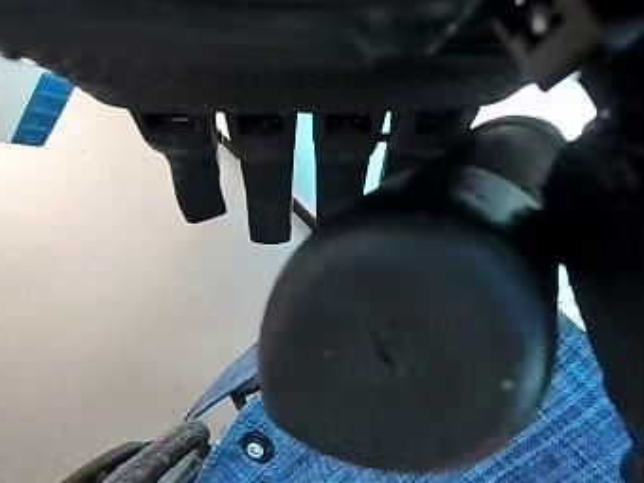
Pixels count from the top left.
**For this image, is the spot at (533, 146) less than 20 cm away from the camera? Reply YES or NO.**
YES

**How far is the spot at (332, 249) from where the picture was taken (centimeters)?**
6.1 cm

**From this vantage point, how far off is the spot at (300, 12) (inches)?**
2.2 in

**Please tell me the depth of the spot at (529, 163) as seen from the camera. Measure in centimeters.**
8.0 cm

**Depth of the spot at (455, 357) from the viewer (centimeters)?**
5.9 cm

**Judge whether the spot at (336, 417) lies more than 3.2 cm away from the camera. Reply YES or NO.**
YES

